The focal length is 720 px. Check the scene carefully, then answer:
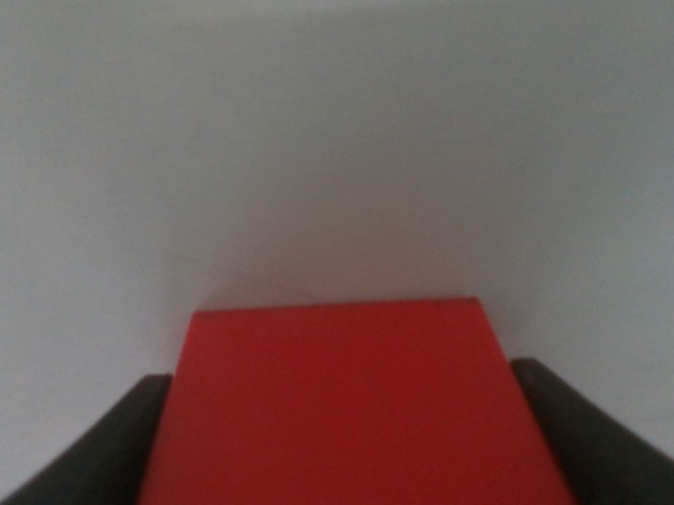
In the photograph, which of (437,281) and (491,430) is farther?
(437,281)

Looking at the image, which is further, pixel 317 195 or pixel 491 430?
pixel 317 195

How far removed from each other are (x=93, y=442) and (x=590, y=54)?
97mm

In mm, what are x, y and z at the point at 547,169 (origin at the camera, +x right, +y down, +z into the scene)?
(37, -15, 127)

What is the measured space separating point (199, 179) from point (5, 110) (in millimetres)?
32

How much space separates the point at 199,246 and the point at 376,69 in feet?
0.14

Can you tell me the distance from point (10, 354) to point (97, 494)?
6.1cm

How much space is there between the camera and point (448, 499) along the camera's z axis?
0.09m

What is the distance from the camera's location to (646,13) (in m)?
0.12

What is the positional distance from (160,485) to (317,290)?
5.1 cm

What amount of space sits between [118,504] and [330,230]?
59 millimetres

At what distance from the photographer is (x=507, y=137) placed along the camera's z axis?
0.12 meters

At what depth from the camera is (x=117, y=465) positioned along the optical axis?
8.8cm

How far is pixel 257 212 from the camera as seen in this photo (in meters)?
0.13

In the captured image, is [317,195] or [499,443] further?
[317,195]

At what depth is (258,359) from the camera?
0.373 feet

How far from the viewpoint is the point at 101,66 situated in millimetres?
115

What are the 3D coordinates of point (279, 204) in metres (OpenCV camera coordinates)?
(-0.010, -0.008, 0.126)

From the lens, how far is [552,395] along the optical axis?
10.2 centimetres

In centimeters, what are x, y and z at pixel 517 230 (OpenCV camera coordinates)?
(3.3, -0.4, 13.1)

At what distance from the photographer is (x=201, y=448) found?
9.5 cm
